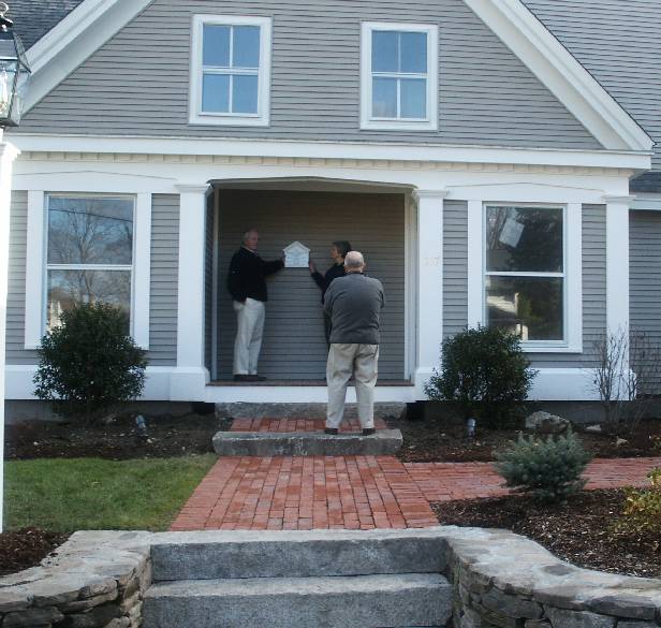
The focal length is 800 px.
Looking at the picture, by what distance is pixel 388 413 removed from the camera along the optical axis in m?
9.73

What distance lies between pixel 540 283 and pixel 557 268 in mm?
298

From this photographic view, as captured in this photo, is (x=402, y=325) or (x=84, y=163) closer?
(x=84, y=163)

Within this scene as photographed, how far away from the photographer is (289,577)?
488cm

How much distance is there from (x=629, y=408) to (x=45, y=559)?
25.1ft

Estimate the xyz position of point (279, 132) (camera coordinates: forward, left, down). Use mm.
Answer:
(10047, 638, -2269)

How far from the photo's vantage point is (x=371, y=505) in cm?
587

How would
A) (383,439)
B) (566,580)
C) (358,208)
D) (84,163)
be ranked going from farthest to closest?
(358,208)
(84,163)
(383,439)
(566,580)

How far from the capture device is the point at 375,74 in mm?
10367

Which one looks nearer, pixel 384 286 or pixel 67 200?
pixel 67 200

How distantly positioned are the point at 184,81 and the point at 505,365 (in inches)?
206

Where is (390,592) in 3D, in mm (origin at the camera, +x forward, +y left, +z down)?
(4672, -347, 1617)

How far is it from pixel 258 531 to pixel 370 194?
24.0ft

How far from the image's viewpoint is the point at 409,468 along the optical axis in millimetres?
7211

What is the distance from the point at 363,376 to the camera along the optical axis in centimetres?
801

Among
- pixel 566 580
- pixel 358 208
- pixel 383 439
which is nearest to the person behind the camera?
pixel 566 580

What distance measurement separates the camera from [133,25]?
1000 cm

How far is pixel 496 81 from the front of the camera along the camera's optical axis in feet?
33.8

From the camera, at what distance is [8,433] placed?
28.5 feet

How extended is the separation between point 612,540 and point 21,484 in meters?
4.31

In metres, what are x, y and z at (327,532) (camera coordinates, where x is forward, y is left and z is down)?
(5.09, 0.02, 1.39)

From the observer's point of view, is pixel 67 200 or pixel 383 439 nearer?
pixel 383 439

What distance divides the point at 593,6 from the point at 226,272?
24.8 feet
